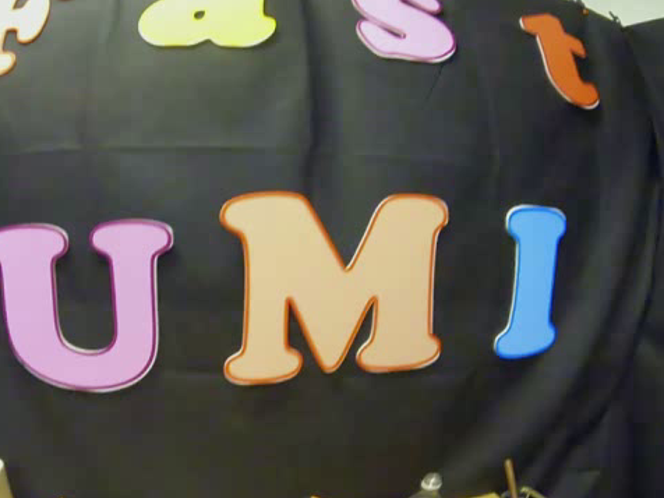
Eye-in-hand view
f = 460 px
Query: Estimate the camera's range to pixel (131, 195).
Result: 58.5 centimeters
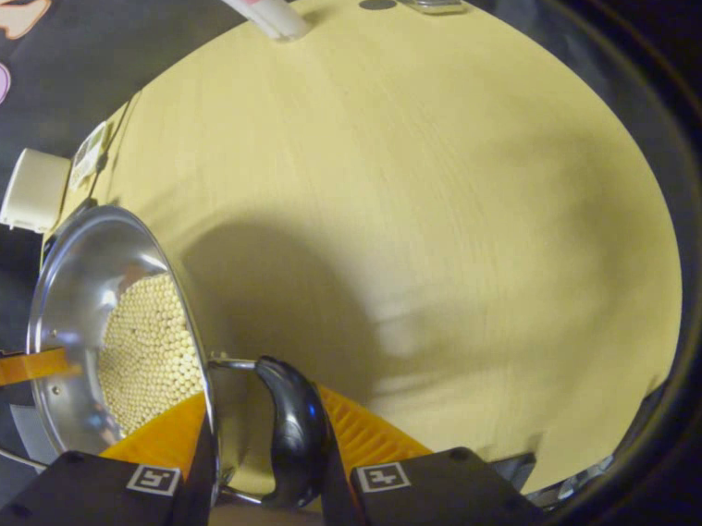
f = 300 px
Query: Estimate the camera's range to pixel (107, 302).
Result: 21.0 centimeters
